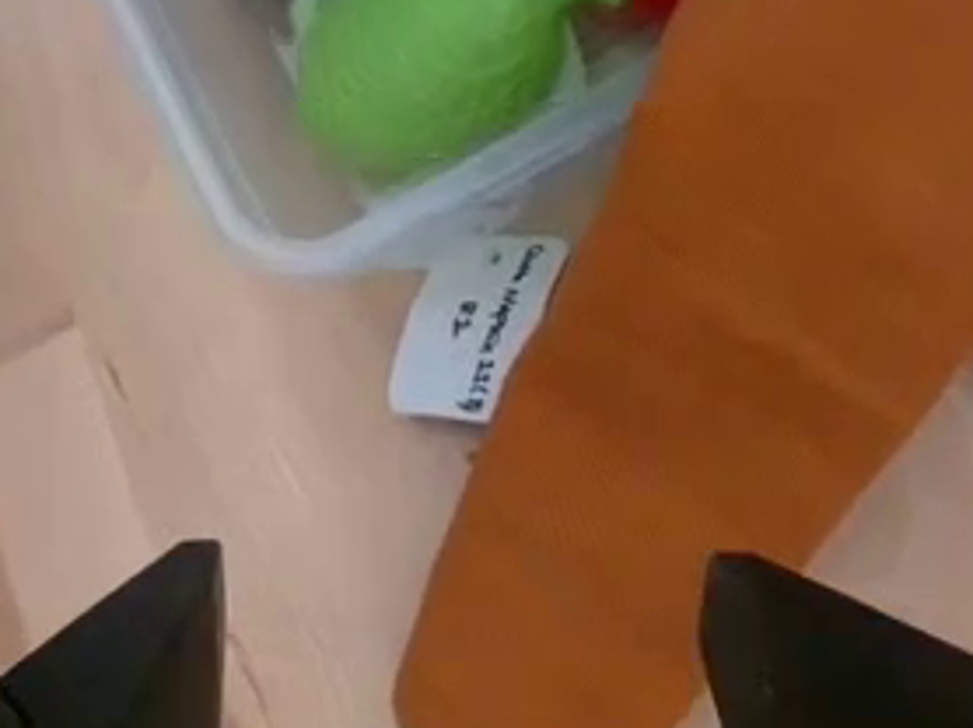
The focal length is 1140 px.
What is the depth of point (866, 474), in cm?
21.4
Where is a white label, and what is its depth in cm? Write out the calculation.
Location: (481, 302)
Edge pixels: (425, 413), (513, 238)
Apparent span = √((513 − 425)² + (413 − 238)²) = 196 px
Real span ≈ 4.9 cm
Depth = focal length × real span / apparent span = 1140 × 4.9 / 196 = 28.5 cm
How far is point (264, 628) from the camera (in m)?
0.283
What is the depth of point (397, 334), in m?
0.286
